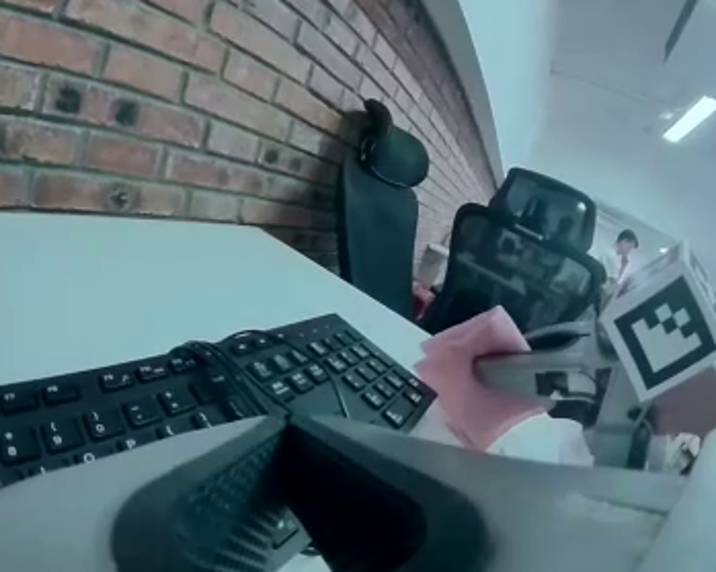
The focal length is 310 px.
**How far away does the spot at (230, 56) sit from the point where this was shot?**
378 mm.

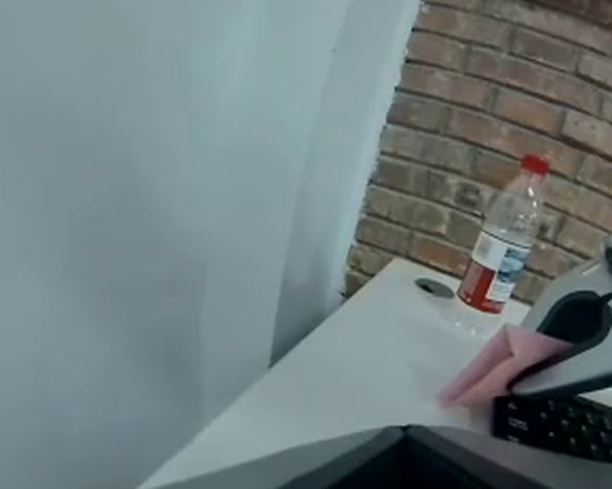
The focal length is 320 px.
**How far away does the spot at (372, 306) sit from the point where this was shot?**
377 mm.

